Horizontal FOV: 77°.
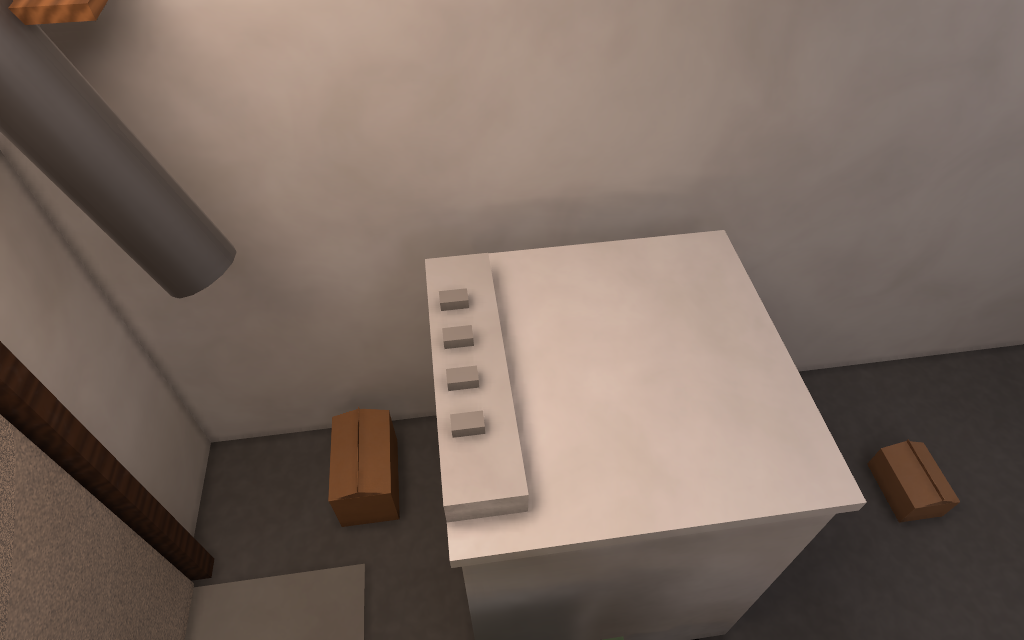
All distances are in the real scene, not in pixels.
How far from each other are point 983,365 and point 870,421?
0.683 metres

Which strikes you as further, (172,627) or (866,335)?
(866,335)

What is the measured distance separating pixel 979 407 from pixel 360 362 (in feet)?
8.601

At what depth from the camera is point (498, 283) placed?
177.1 cm

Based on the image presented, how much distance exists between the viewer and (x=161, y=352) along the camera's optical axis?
222.5 centimetres

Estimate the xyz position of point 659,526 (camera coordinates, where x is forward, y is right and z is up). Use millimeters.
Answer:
(1328, 303, -425)

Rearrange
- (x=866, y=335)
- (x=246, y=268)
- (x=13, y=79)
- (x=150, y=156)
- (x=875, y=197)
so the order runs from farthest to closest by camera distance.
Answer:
(x=866, y=335), (x=875, y=197), (x=246, y=268), (x=150, y=156), (x=13, y=79)

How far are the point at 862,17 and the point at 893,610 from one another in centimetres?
193.6

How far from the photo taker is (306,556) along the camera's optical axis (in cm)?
238.0

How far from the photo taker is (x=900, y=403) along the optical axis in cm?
280.0

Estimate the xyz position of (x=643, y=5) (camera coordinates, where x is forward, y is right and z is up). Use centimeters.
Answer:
(153.5, 31.3, 74.8)

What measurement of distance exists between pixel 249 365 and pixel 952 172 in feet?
8.147

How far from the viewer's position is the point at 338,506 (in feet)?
7.604

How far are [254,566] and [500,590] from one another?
49.72 inches

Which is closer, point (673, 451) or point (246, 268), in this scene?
point (673, 451)

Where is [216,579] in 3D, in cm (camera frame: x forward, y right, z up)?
(232.8, -106.6, -93.6)

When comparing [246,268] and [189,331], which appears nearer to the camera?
[246,268]

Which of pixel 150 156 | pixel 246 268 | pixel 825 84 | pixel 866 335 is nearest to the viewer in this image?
pixel 150 156

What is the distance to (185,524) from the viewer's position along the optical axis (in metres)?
2.371

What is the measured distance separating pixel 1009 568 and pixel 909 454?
1.640 ft

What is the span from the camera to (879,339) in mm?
2802

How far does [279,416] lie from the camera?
2.614 metres

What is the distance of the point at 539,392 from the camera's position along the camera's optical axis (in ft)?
5.055
